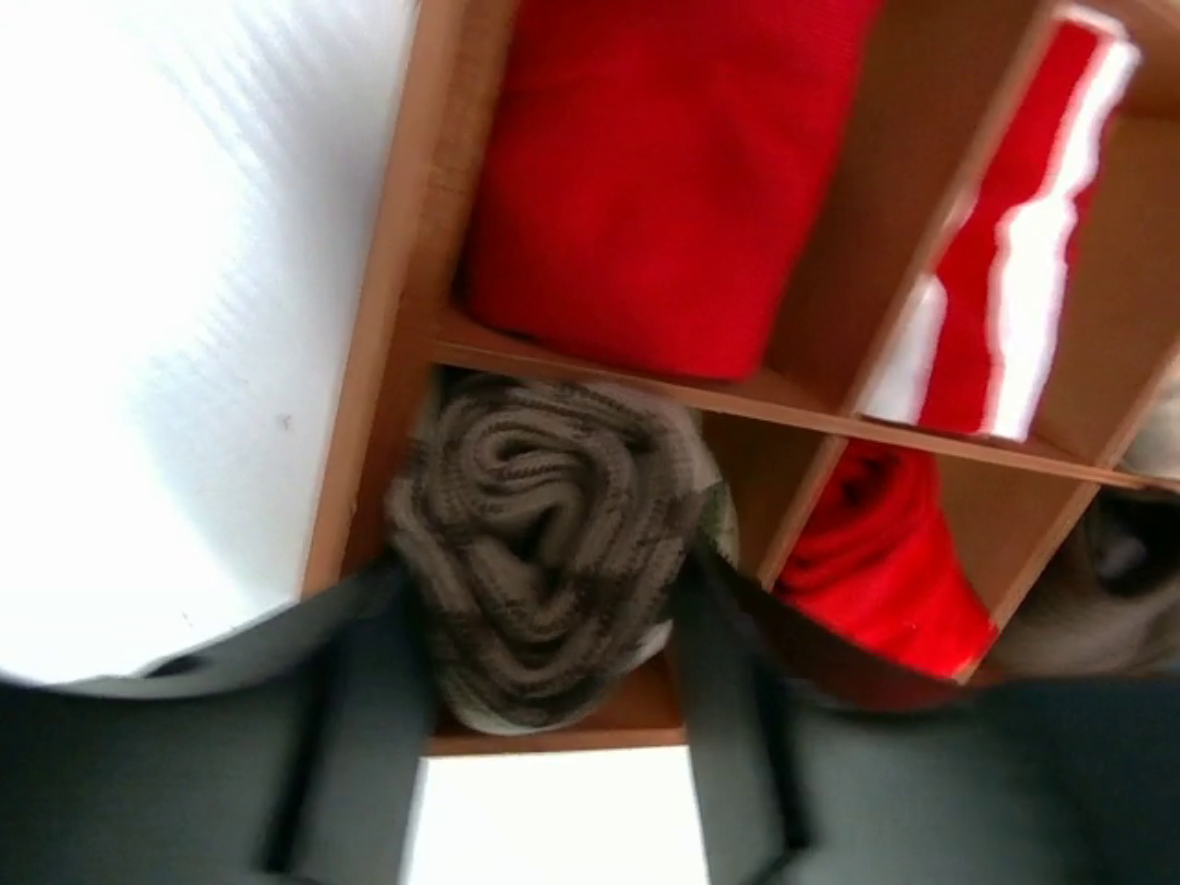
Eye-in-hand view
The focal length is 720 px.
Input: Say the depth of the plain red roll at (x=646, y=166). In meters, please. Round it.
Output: Somewhere near 0.11 meters.
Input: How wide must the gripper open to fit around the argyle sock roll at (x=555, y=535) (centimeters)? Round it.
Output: The argyle sock roll at (x=555, y=535): about 5 centimeters.
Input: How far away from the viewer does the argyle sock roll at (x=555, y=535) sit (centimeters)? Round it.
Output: Around 12 centimeters.
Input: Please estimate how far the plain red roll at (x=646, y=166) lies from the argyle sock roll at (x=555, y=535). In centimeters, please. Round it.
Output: My estimate is 6 centimeters.
